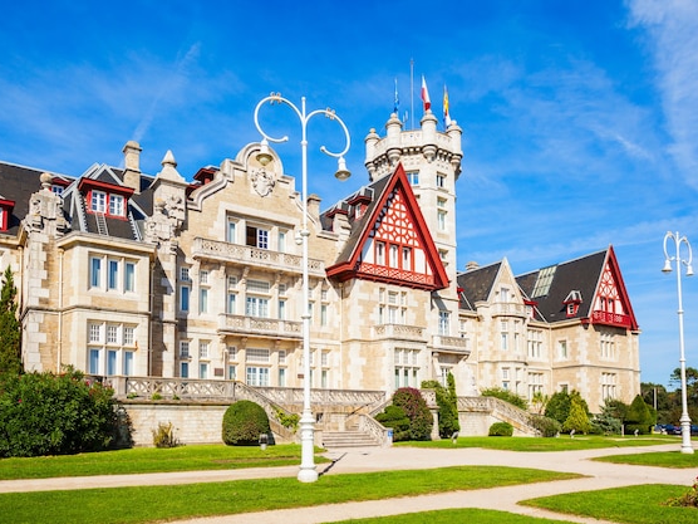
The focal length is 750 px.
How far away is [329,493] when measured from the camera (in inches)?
624

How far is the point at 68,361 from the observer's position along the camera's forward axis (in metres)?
30.1

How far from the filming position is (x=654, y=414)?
190ft

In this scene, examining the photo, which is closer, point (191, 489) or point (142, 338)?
point (191, 489)

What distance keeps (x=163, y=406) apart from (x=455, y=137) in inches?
1286

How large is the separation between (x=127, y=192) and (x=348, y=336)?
1432cm

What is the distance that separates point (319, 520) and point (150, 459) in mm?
11647

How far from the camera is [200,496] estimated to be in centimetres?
1505

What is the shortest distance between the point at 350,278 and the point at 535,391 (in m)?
24.2

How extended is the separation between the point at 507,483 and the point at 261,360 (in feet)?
71.6

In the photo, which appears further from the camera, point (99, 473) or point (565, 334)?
point (565, 334)

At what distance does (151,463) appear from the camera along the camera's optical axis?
21.6 metres

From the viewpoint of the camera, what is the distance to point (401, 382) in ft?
135

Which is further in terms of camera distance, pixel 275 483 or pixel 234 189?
pixel 234 189

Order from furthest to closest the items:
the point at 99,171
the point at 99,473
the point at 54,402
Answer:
the point at 99,171
the point at 54,402
the point at 99,473

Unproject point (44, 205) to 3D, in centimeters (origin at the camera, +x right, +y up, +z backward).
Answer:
(-1283, 238, -3152)

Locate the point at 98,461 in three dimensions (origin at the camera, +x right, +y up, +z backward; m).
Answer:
(-7.42, -5.91, -22.14)

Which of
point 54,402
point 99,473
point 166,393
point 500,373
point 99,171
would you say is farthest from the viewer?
point 500,373

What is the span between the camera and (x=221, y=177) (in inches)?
1516

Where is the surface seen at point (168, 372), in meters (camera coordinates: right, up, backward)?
(-8.09, -4.96, -33.59)

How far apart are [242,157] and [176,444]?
55.3 ft

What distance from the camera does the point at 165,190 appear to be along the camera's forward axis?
36.7 metres

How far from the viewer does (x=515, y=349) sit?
54750 millimetres
